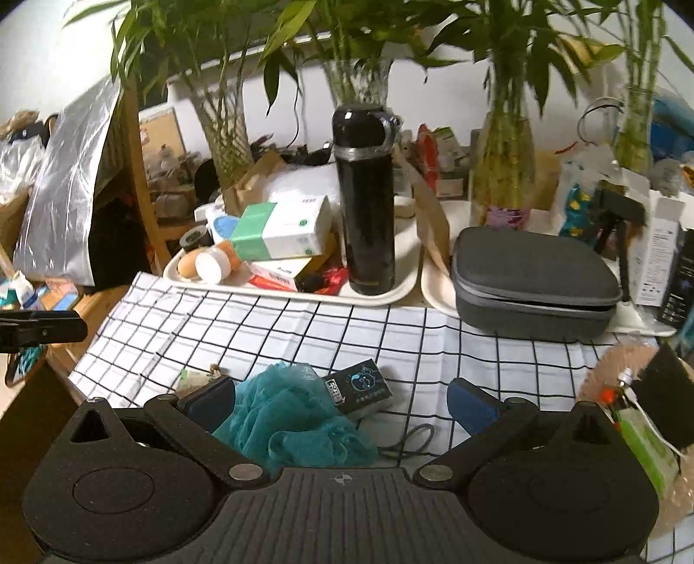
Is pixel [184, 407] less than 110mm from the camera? Yes.
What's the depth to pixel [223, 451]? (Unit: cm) 6.4cm.
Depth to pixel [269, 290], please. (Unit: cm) 45.4cm.
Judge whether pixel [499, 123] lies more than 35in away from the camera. No.
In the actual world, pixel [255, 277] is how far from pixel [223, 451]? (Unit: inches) 17.8in.
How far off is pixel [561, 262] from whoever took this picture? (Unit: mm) 325mm.
